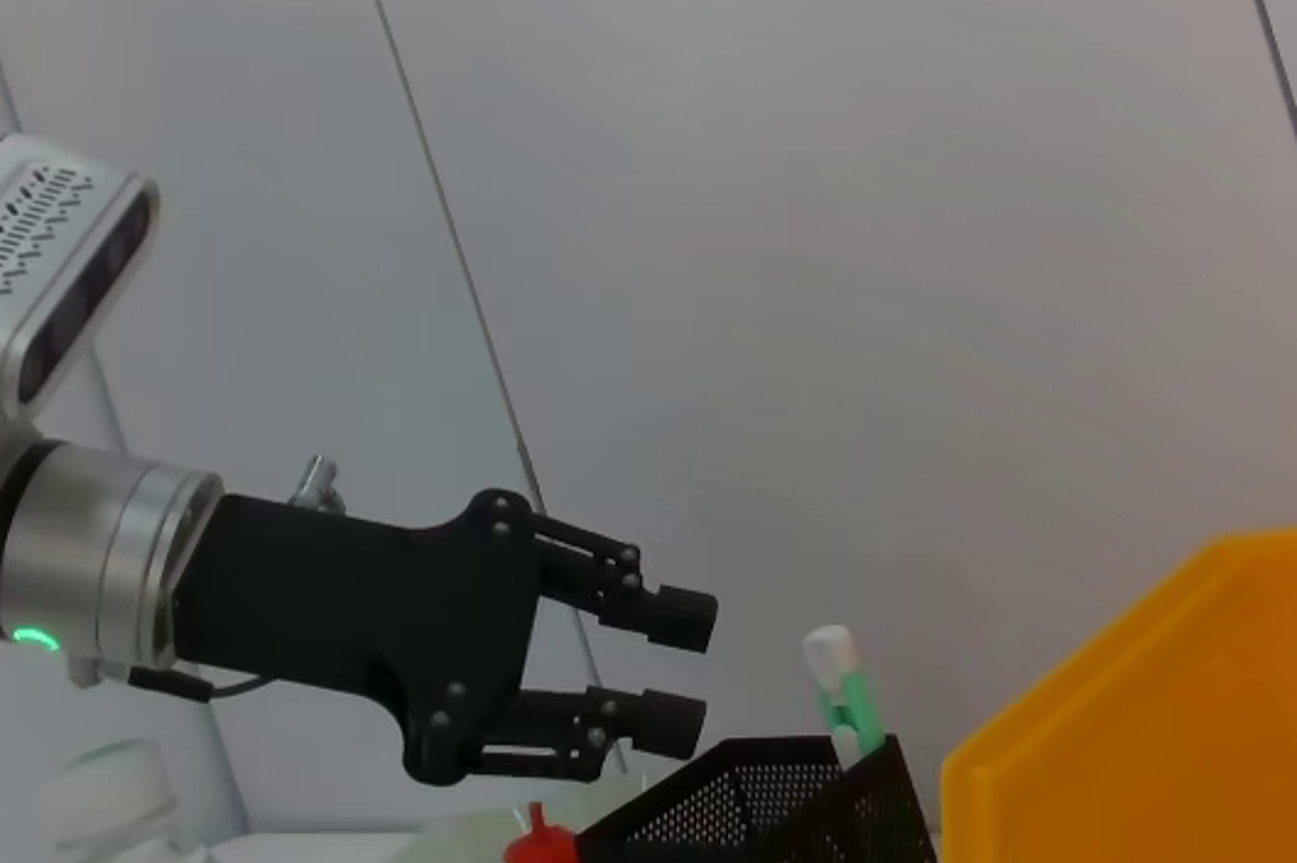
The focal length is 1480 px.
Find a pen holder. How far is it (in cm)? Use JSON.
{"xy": [763, 842], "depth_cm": 38.4}
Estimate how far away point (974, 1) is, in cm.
54.6
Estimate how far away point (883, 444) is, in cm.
61.4
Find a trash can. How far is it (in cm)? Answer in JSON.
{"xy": [1205, 780], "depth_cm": 42.9}
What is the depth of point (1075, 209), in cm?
54.0
